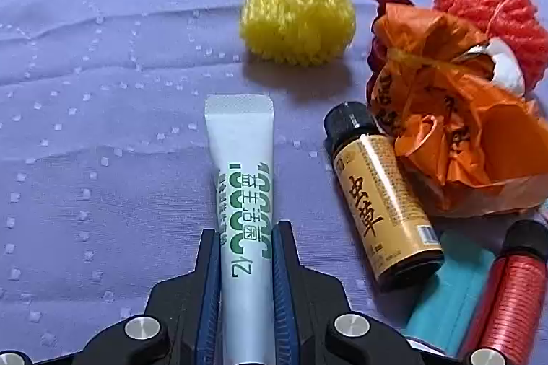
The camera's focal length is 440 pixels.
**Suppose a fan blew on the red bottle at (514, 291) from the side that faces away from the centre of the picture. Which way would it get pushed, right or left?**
Left.

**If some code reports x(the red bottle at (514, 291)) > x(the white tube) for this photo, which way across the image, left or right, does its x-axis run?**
Right.

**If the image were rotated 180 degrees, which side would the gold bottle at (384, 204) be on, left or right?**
Left.

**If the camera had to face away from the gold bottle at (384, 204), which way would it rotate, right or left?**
Left.

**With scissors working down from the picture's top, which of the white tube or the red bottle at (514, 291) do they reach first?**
The white tube.

